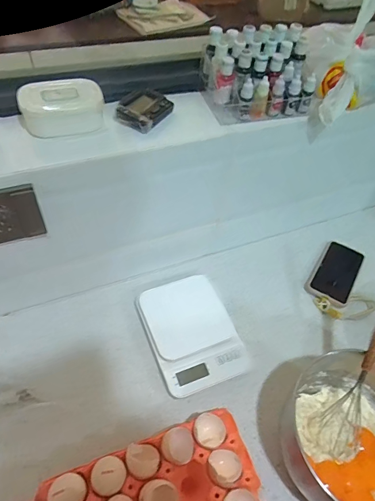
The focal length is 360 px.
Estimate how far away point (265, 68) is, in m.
0.517
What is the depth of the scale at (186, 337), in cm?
63.6
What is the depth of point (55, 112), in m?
0.470
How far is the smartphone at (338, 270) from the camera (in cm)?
74.6
